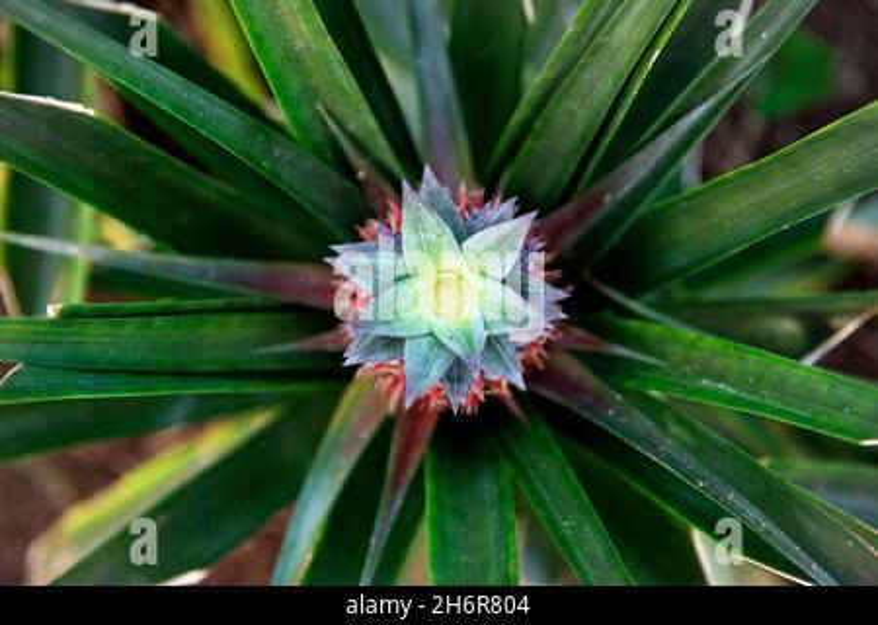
In this picture, how far from the camera is the pineapple crown? Answer in a sentence.
The pineapple crown is at a depth of 62.2 centimeters.
Let me know the depth of the long narrow leaf @ (209, 504). Answer in a sentence.
The long narrow leaf @ (209, 504) appears at a camera distance of 80.4 centimeters.
Tell me if the surface at (408, 260) is nearer to the camera than 140 centimeters.
yes
Tell me the distance between the camera and the surface at (264, 245). Answer in a sentence.
In this image, the depth of the surface at (264, 245) is roughly 77.5 centimeters.
the depth at the surface at (531, 153)? Answer in a sentence.
From the viewpoint of this photo, the surface at (531, 153) is 70.1 centimeters away.
